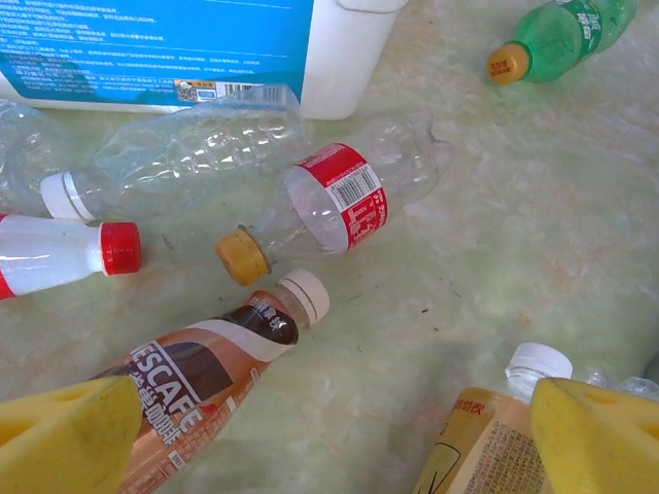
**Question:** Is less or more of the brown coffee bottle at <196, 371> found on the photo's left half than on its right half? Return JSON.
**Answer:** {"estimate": "more"}

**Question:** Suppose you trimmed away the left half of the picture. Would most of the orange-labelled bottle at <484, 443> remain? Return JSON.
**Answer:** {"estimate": "yes"}

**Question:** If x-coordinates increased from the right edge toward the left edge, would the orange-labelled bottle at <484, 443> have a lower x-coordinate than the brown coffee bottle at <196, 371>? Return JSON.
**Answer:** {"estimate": "yes"}

